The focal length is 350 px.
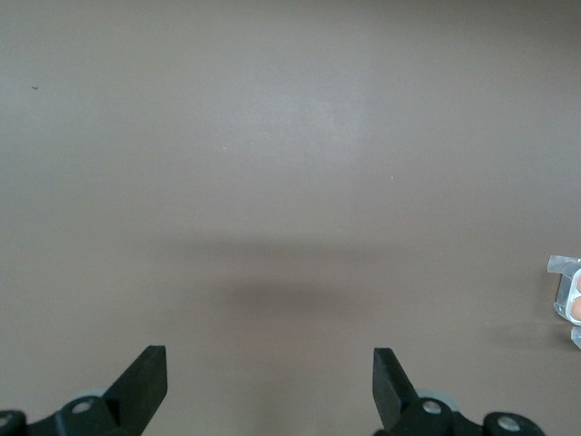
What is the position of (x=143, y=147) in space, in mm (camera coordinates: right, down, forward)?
(-240, -120, 563)

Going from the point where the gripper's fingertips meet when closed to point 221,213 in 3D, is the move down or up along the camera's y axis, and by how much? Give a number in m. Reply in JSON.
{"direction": "up", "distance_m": 0.077}

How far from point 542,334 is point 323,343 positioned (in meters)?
0.38

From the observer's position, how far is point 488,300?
0.60 metres

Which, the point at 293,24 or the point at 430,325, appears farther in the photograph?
the point at 430,325

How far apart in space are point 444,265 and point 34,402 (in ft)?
2.49

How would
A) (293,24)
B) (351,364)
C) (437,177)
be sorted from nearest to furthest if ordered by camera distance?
1. (293,24)
2. (437,177)
3. (351,364)

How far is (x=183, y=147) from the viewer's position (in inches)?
22.19

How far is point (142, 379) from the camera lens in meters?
0.13

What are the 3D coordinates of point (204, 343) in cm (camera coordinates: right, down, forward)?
(-15.5, 21.3, 61.2)

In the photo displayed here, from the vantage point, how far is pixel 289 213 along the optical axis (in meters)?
0.58

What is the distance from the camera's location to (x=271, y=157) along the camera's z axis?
56.6 centimetres

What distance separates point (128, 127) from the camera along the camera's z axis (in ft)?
1.83

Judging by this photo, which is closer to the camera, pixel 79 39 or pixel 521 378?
pixel 79 39

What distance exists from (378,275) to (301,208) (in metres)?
0.17

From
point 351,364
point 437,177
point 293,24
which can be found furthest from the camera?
point 351,364

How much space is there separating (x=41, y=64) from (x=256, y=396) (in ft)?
2.13

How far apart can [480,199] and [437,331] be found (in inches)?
9.31

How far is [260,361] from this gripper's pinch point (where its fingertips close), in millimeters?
491

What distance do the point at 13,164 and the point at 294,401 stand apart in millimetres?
621

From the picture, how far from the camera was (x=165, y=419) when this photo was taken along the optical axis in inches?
24.95

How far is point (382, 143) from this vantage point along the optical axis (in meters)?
0.56

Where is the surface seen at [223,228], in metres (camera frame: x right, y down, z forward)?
(-0.115, 0.011, 0.583)

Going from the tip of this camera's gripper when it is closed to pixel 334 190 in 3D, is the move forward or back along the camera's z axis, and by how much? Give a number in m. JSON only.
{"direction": "forward", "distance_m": 0.409}

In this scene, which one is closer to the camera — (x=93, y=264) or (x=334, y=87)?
(x=334, y=87)

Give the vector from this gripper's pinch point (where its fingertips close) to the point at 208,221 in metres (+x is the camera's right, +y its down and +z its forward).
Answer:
(-0.130, -0.064, 0.417)

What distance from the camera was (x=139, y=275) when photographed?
594 millimetres
